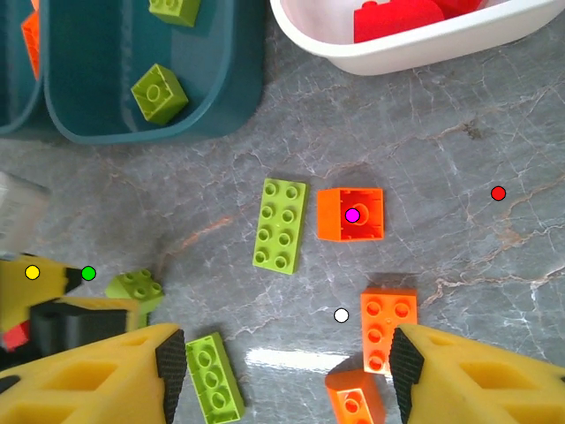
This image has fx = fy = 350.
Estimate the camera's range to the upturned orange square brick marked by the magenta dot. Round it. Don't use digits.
twenty-one centimetres
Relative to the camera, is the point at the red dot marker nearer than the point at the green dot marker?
yes
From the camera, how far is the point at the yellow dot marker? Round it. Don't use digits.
twenty-four centimetres
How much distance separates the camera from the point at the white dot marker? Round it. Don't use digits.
twenty-three centimetres
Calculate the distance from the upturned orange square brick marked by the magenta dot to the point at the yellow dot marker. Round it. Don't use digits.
twenty-two centimetres
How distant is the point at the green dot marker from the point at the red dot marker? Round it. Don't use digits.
thirty-five centimetres
